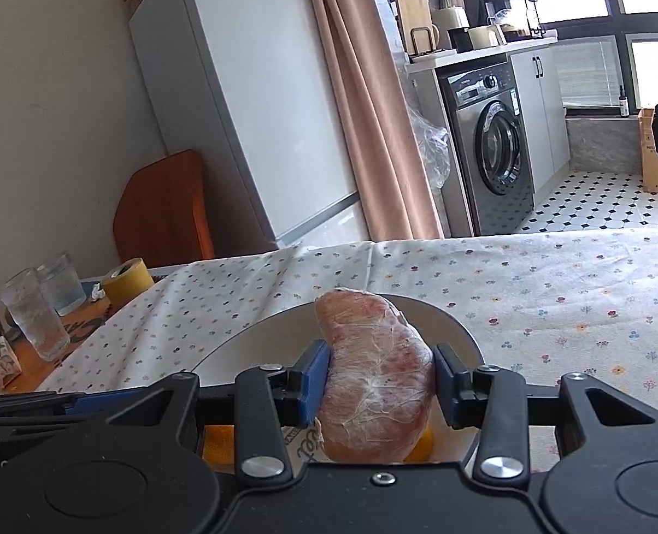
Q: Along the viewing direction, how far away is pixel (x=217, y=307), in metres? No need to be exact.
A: approximately 0.46 metres
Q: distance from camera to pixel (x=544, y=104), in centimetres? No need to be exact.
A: approximately 196 centimetres
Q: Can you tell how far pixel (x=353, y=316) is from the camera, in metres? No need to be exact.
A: approximately 0.14 metres
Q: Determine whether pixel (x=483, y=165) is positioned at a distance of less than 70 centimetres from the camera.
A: no
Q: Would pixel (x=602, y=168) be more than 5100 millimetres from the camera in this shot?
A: no
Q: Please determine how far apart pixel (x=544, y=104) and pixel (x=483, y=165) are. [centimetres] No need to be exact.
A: approximately 83 centimetres
